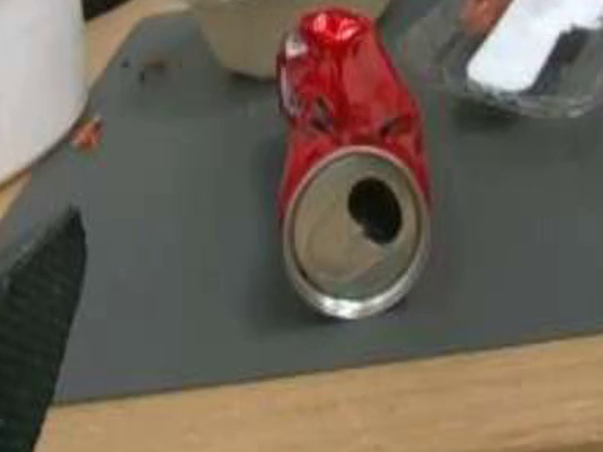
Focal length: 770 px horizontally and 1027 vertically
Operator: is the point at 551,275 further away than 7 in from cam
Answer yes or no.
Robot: yes
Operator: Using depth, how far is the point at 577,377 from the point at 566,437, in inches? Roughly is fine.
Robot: 1 in
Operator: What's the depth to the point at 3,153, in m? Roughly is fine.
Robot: 0.43 m
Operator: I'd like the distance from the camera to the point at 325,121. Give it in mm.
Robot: 299 mm
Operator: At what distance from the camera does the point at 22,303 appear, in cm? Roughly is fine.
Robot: 10 cm
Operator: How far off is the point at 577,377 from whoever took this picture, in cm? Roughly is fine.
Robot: 25 cm
